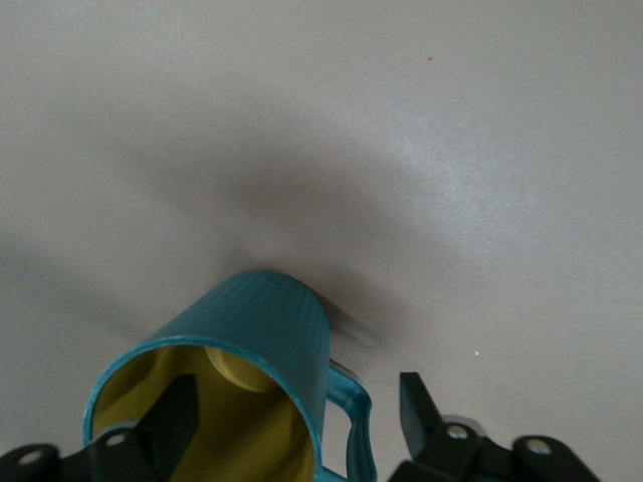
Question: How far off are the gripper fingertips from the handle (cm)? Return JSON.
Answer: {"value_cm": 6.3}

